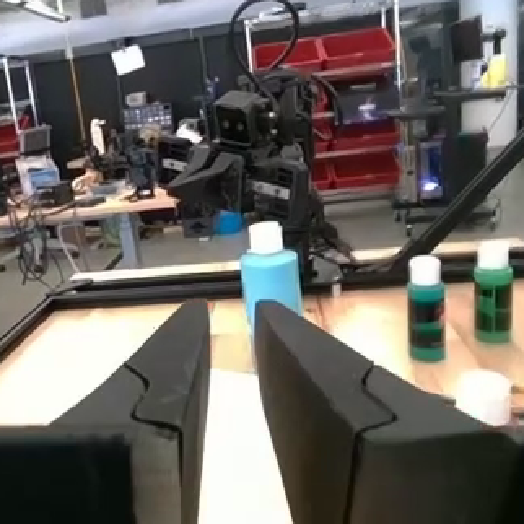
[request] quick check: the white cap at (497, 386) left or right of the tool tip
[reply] Right
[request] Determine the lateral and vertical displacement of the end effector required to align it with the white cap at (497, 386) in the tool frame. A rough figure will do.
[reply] 20 centimeters right and 16 centimeters down
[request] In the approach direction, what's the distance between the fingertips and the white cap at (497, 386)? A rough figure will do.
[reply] 21 centimeters
